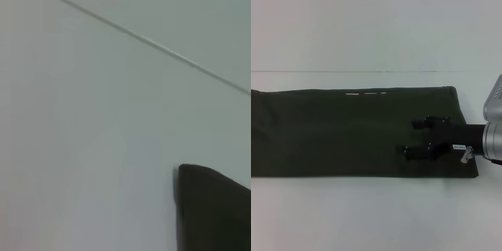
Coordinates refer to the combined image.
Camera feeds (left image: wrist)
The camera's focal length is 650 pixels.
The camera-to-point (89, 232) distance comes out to 24.5 cm.
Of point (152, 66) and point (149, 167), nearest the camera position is point (149, 167).
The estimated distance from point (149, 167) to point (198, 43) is 11.3 cm.
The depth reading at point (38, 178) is 25.2 cm.
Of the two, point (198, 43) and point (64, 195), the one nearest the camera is point (64, 195).
